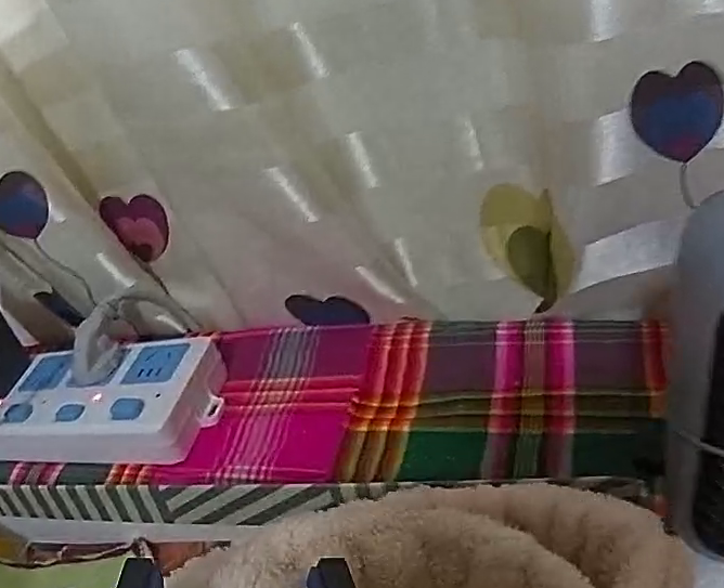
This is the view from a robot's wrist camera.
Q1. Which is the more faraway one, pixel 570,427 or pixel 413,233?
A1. pixel 413,233

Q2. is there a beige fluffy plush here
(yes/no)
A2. yes

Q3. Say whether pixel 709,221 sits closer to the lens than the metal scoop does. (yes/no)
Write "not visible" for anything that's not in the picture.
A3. not visible

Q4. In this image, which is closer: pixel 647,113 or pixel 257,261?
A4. pixel 647,113

